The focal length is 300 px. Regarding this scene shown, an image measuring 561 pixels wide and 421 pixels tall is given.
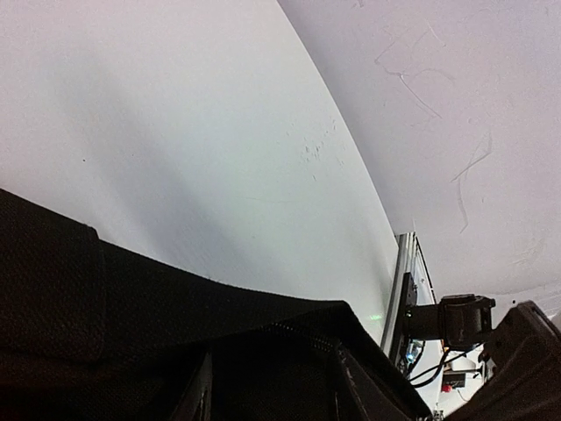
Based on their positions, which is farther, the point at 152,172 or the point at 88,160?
the point at 152,172

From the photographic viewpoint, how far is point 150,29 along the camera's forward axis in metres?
0.191

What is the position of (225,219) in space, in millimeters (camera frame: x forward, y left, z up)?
(216, 35, -11)

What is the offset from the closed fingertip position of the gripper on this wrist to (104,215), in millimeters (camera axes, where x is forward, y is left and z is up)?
(51, 92, 46)

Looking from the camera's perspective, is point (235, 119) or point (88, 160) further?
point (235, 119)

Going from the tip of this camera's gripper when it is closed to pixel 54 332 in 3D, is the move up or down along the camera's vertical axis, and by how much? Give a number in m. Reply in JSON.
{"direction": "up", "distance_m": 0.021}

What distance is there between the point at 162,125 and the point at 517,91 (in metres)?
0.487

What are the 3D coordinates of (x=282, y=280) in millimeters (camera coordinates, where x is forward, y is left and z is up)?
(251, -8, -64)

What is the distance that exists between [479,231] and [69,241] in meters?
0.633

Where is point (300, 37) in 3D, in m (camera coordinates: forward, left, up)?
(0.429, -0.044, 0.271)

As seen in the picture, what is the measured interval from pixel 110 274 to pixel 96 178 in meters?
0.095

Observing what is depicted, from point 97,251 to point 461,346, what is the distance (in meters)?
0.474

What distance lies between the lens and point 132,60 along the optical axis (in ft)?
0.575

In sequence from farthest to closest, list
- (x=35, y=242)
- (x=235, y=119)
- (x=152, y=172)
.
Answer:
(x=235, y=119) → (x=152, y=172) → (x=35, y=242)

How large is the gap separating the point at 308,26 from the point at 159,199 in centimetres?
38.8

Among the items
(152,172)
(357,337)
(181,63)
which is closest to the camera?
(357,337)

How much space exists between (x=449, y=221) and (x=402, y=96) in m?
0.263

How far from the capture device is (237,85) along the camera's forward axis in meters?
0.260

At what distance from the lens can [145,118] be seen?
178mm

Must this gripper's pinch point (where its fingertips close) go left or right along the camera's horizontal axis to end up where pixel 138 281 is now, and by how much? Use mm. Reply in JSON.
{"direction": "left", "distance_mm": 38}

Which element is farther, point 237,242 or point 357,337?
point 237,242

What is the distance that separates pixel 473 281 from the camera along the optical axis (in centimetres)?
56.9

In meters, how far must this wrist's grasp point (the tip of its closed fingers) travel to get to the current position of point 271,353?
0.019

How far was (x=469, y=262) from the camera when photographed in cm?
54.6

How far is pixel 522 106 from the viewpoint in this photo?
0.336m

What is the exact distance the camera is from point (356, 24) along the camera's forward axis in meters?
0.385

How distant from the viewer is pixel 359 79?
43.5 cm
